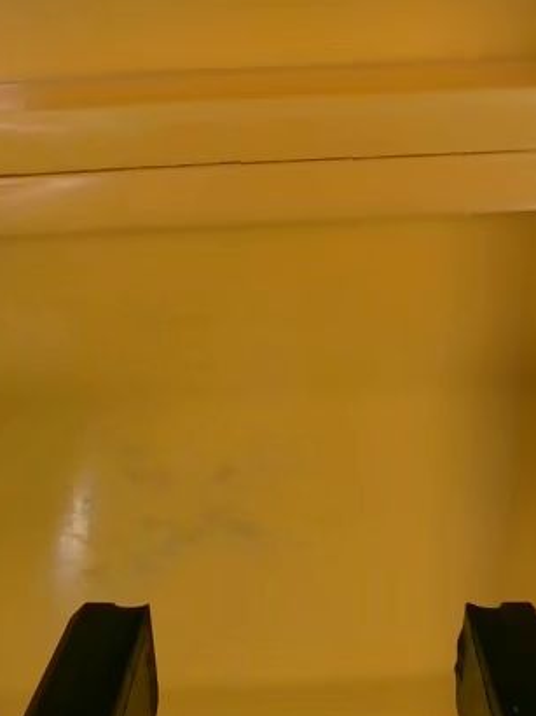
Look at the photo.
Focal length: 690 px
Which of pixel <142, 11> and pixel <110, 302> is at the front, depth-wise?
Pixel <142, 11>
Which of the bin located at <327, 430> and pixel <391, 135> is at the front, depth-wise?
Pixel <391, 135>
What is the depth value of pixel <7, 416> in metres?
0.273 m
